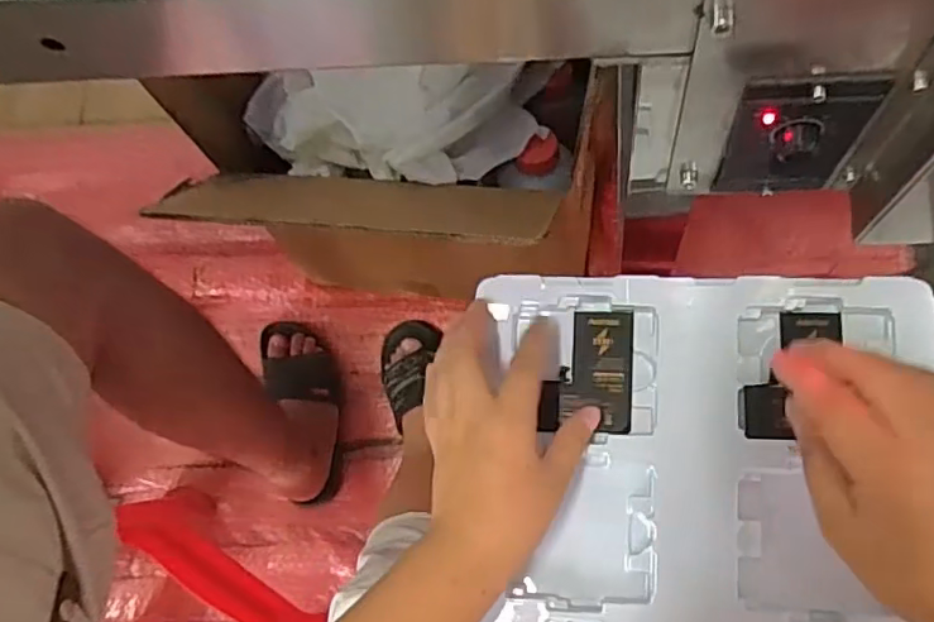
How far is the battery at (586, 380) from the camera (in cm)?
44.1
